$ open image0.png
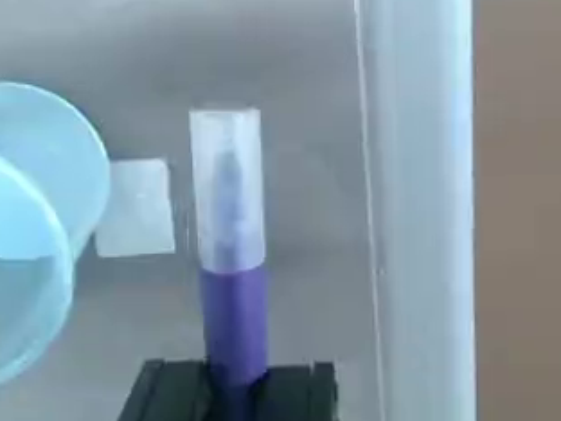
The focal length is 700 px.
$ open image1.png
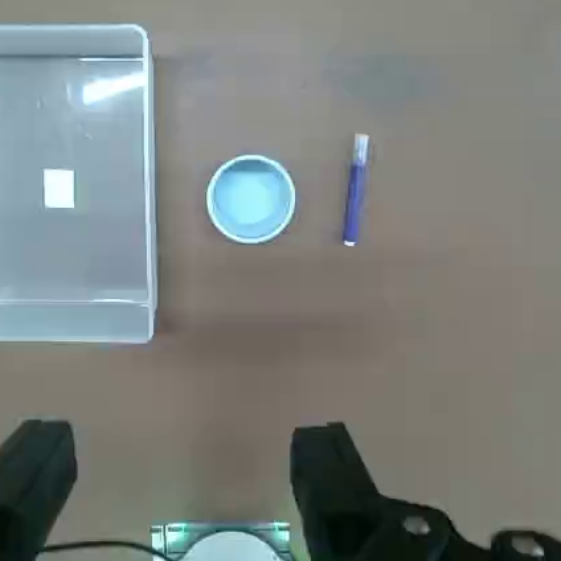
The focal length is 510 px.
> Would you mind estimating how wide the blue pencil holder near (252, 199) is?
Close to 0.102 meters.
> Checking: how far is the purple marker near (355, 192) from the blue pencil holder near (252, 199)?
approx 0.122 meters
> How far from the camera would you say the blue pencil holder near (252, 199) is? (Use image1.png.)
The camera is 0.614 meters from the blue pencil holder near (252, 199).
